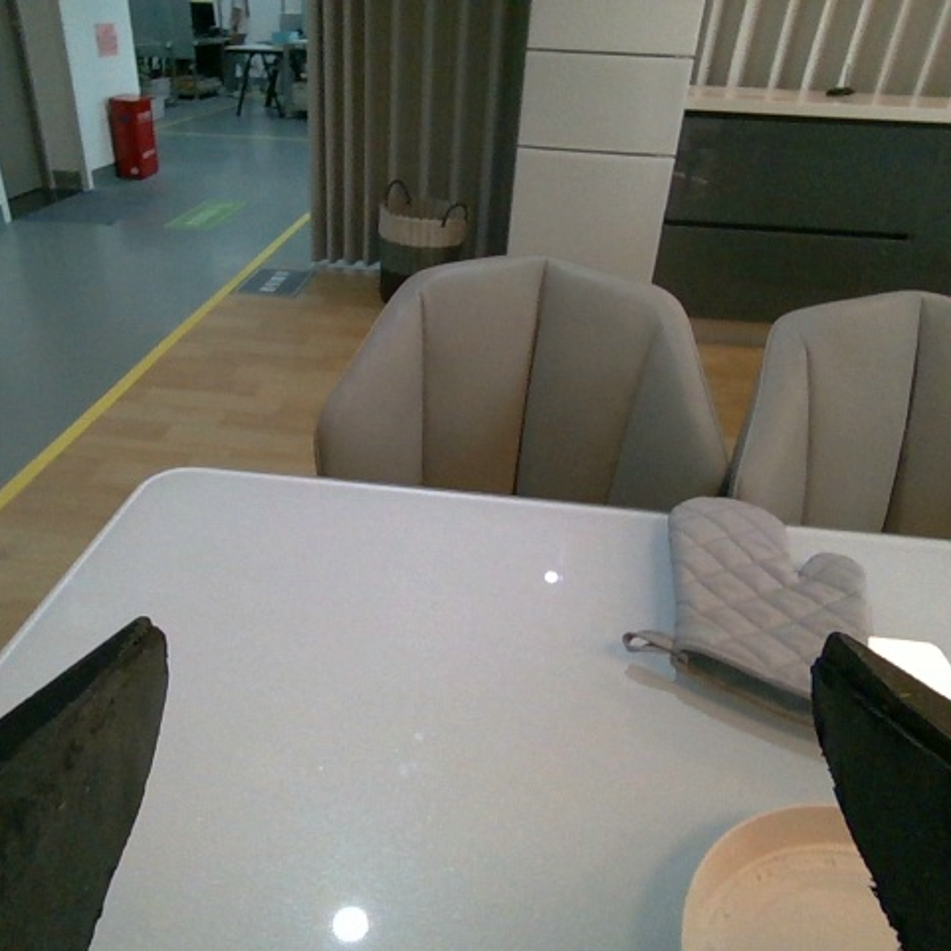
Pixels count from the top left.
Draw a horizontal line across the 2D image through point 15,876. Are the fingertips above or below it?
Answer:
Above.
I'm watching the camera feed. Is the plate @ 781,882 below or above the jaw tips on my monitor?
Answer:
Below.
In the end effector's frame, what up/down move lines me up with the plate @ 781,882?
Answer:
Down: 335 mm.
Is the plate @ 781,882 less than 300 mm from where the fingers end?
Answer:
No.
